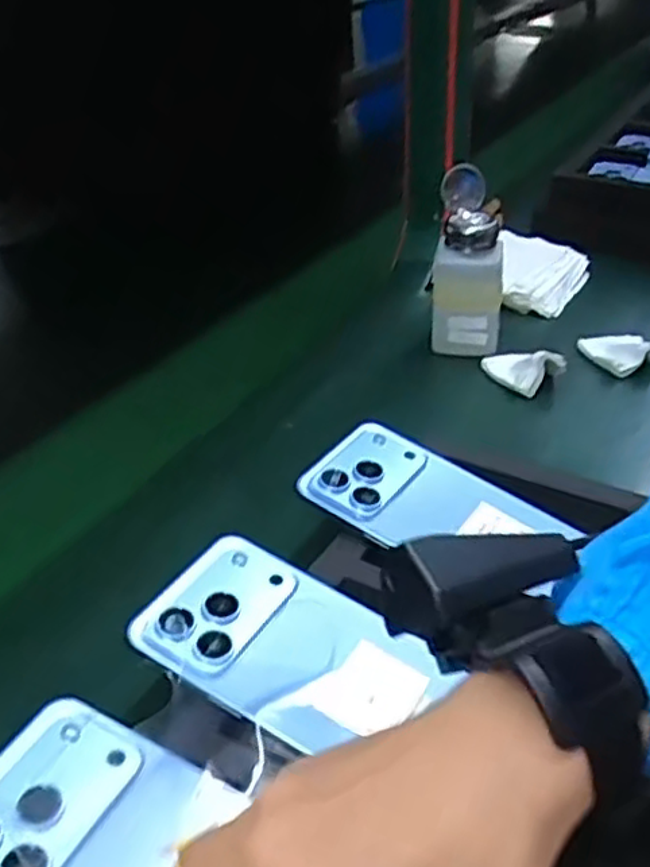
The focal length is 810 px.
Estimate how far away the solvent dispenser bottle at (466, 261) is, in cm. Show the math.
Opposite edges: (466, 163), (466, 357)
Physical span ≈ 14.6 cm
Span in the image = 357 − 163 = 194 px
Depth = focal length × physical span / span in the image = 810 × 14.6 / 194 = 61.0 cm
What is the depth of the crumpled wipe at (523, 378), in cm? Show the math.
Opposite edges: (481, 369), (565, 361)
Physical span ≈ 6.4 cm
Span in the image = √((565 − 481)² + (369 − 361)²) = 84 px
Depth = focal length × physical span / span in the image = 810 × 6.4 / 84 = 61.7 cm
